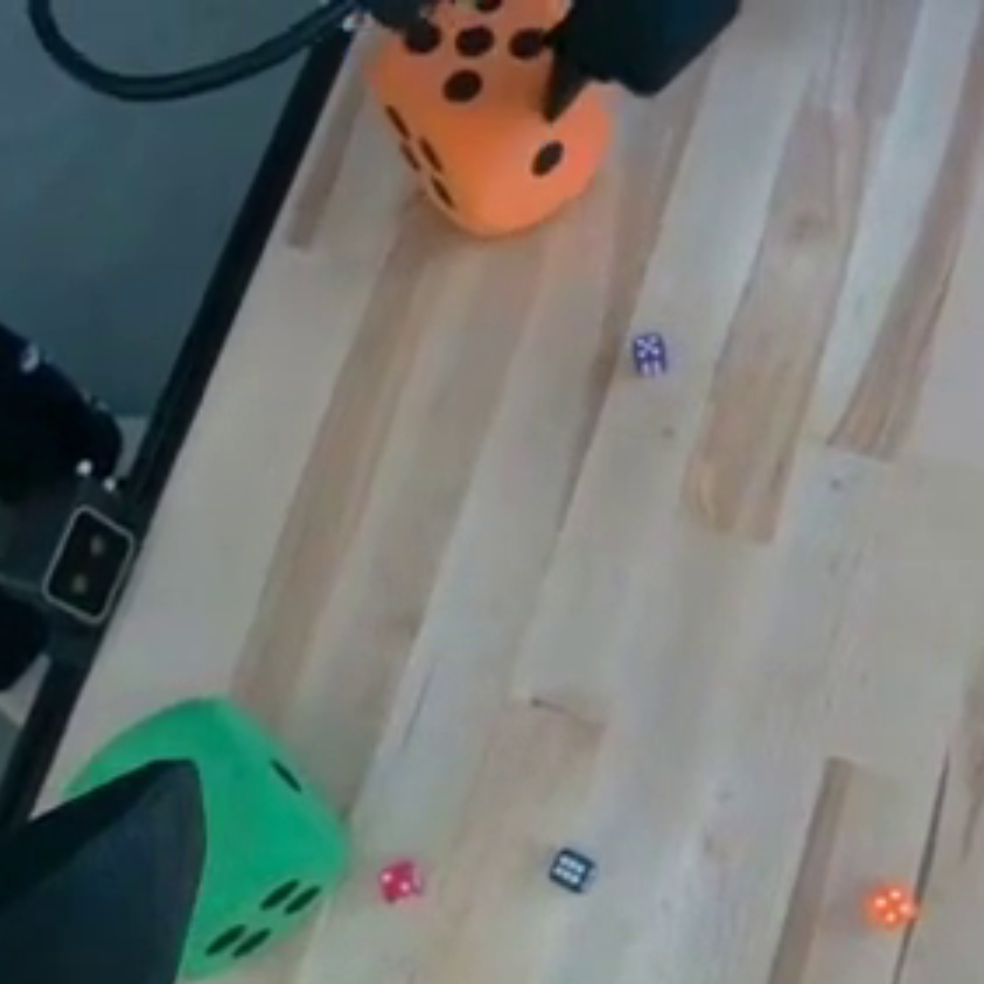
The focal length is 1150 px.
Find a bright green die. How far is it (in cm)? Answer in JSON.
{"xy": [278, 856], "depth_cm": 42.0}
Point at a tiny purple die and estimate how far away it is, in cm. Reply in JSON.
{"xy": [653, 355], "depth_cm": 50.7}
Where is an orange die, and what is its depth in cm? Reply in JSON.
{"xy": [506, 162], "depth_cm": 48.1}
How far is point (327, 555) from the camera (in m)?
0.51
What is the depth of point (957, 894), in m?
0.43
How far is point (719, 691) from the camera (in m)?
0.47
